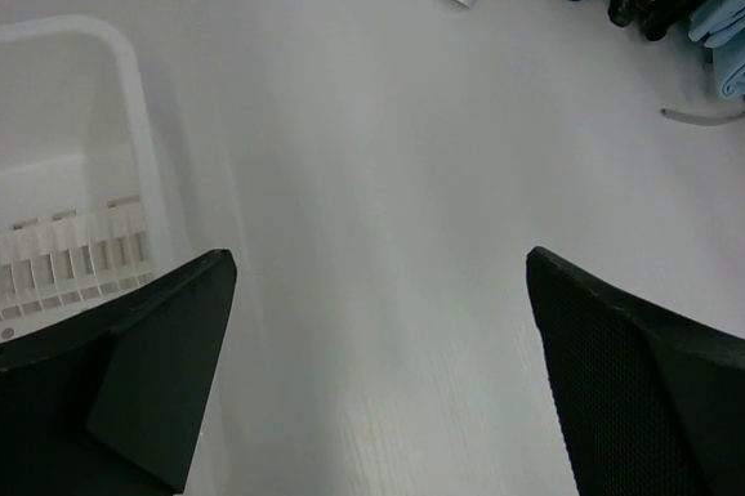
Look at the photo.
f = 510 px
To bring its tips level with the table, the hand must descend 29.8 cm.
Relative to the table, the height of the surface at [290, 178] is 0.0 cm.
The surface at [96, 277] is 2.2 cm above the table.
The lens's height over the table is 44.6 cm.
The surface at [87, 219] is 2.3 cm above the table.
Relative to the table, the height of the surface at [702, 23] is 7.0 cm.
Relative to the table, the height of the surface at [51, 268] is 2.4 cm.
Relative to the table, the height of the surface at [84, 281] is 2.2 cm.
